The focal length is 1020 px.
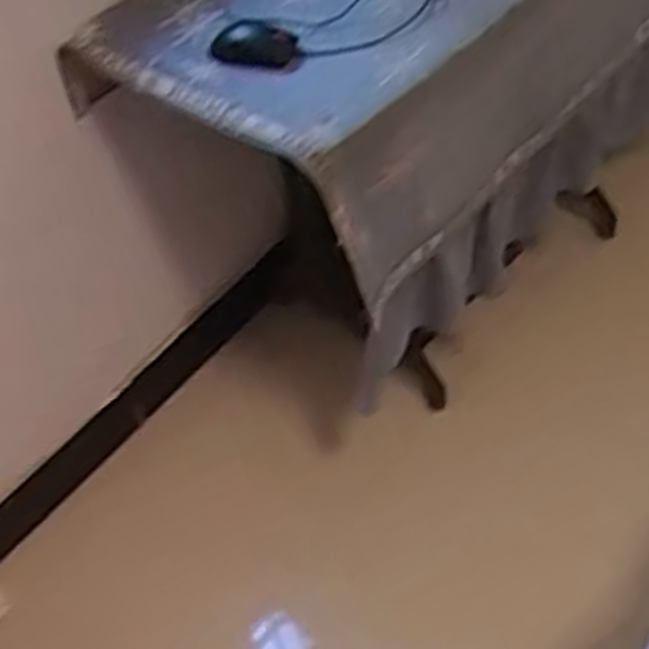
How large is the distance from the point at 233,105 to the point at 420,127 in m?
0.225

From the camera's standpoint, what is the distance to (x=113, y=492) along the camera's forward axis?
5.942ft

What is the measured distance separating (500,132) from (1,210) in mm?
702

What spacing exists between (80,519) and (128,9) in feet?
2.970

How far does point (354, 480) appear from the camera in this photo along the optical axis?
1.871 m

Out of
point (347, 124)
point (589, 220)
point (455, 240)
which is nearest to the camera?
point (347, 124)

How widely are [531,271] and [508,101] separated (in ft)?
2.592

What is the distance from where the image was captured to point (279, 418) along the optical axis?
6.049 feet

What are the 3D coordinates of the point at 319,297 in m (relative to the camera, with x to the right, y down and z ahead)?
(-0.009, -0.052, 1.923)

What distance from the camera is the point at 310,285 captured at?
1.911 m

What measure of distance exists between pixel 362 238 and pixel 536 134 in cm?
37.1

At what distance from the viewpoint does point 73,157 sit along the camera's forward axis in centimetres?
142.4

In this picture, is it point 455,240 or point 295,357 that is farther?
point 295,357

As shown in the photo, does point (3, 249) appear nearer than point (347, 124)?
No

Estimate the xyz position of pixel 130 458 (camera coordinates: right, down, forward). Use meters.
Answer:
(-0.344, 0.236, 1.809)

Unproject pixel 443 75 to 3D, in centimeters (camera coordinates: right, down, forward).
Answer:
(14.0, -29.2, 118.4)

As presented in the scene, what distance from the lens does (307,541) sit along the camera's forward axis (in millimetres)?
1893

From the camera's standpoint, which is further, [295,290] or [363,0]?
[295,290]

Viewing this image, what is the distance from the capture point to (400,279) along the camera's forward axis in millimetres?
1362

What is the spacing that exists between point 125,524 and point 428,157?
0.937 meters

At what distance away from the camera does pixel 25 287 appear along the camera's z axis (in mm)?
1535

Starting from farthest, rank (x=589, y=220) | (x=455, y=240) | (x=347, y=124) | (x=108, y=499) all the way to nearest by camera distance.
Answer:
(x=589, y=220)
(x=108, y=499)
(x=455, y=240)
(x=347, y=124)

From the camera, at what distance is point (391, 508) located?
188.4 centimetres
